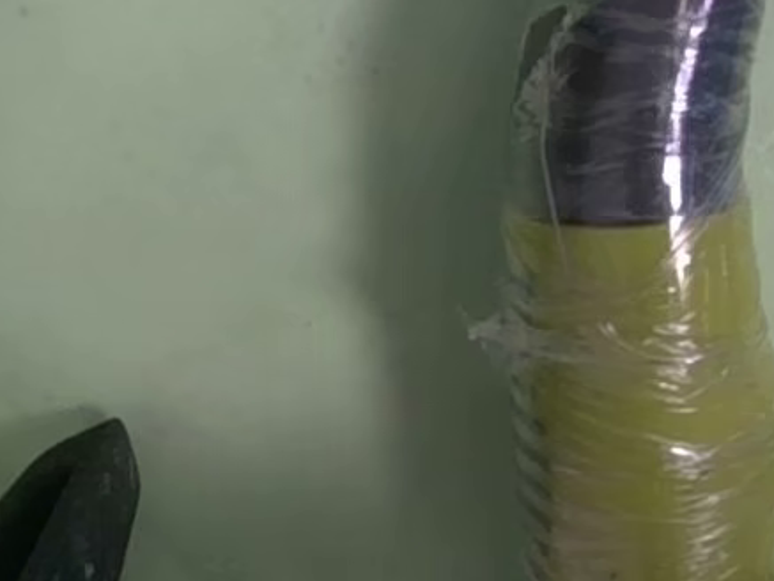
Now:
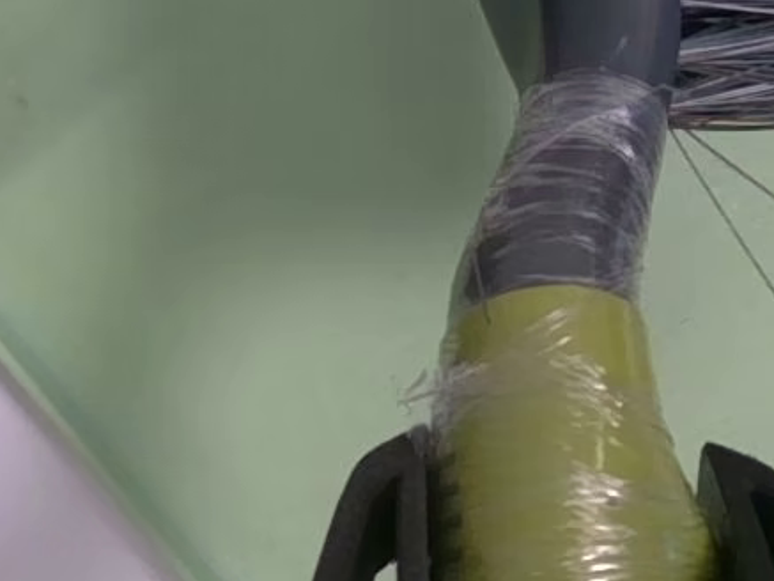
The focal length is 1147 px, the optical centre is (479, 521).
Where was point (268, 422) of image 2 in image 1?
[122, 146]
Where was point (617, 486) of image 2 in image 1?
moved
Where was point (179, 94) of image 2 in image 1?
out of view
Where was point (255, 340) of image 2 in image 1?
out of view
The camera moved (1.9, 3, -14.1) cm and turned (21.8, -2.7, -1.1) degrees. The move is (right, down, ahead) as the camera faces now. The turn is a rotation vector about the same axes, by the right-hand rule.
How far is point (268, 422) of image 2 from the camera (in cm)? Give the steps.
In image 1: (122, 146)
Lens distortion: small
With the camera's turn undone = (122, 146) rotated by (-21.8, 2.7, 1.1) degrees = (199, 591)
Disparity in y = 591 − 422 = 169 px
Pixels from centre = 591 − 521 = 70 px
Depth = (focal length × move down − pixels from centre × move ahead) / disparity = (1147 × 3 − 70 × (-14.1)) / 169 = (3441 − (-987)) / 169 = 4428 / 169 = 26.2 cm
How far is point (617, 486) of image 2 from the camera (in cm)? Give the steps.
In image 1: it moved, so can't triangulate
Depth ≈ 11.1 cm
